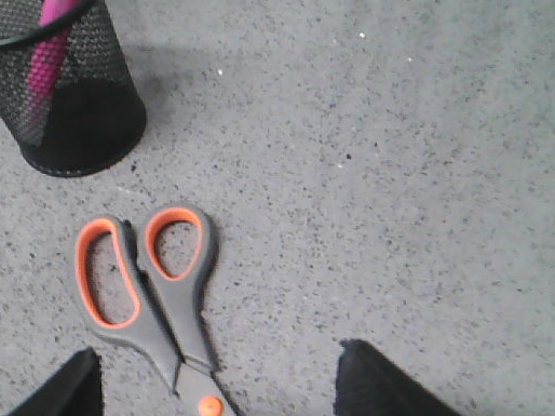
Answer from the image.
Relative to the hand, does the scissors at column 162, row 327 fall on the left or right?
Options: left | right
left

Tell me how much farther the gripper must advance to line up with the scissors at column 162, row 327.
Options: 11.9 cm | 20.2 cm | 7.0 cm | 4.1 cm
11.9 cm

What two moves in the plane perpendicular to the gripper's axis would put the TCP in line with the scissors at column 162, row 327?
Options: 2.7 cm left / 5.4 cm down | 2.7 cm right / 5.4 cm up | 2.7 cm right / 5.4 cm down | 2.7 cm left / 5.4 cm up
2.7 cm left / 5.4 cm down

